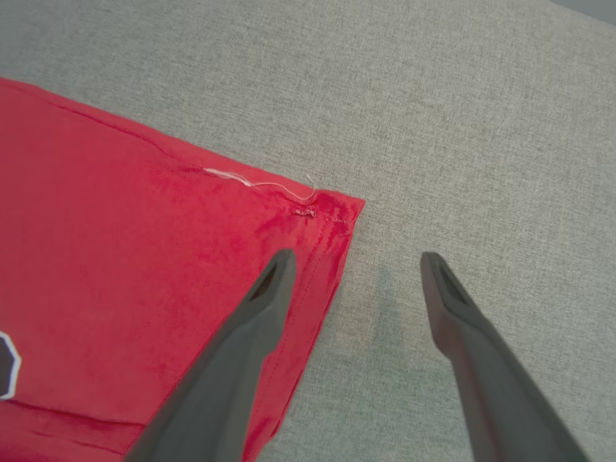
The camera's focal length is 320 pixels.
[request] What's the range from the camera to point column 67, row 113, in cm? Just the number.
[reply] 19.0
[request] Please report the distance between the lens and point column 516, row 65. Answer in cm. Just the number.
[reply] 19.2
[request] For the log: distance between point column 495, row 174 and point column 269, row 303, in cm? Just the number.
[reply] 16.4
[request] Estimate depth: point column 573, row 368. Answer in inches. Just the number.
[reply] 6.5
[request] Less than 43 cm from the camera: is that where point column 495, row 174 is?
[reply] Yes
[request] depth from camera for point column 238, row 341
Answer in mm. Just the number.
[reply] 74
